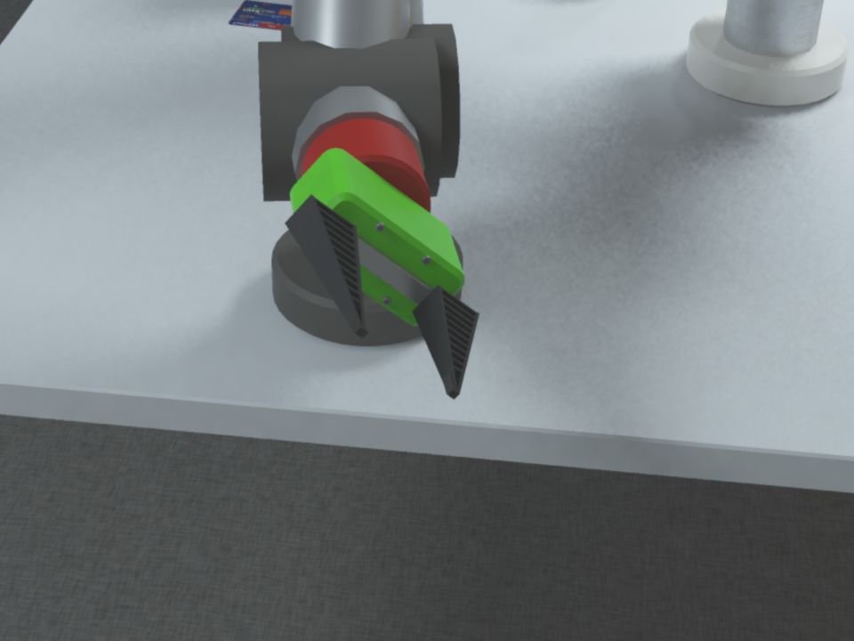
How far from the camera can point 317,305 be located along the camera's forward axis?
1.101 m

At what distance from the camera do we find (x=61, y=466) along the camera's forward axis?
6.891ft

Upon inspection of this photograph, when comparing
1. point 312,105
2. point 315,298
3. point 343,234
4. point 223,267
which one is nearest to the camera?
point 343,234

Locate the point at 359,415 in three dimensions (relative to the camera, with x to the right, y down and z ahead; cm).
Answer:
(-4.3, 6.1, 105.7)

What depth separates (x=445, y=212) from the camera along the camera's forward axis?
1258 millimetres

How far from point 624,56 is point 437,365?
0.701m

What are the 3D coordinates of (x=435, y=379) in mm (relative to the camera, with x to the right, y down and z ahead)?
(6, 39, 1087)

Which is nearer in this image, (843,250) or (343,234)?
(343,234)

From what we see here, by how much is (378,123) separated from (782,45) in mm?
563

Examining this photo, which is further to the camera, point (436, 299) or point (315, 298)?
point (315, 298)

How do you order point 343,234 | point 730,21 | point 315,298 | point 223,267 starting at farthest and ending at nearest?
1. point 730,21
2. point 223,267
3. point 315,298
4. point 343,234

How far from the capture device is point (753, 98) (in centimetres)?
140.6

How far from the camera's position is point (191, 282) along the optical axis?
1.172 m

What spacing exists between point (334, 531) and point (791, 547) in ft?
1.838

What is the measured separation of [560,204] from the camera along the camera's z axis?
127.2cm

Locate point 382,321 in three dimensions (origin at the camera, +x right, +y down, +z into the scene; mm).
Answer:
(-30, 1, 1100)

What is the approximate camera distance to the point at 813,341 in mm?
1132

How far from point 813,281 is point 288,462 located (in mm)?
1053

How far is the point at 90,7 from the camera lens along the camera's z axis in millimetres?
1541

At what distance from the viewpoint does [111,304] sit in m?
1.148

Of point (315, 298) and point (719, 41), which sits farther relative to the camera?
point (719, 41)

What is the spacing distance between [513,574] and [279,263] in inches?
36.17

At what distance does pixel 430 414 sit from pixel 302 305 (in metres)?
0.124
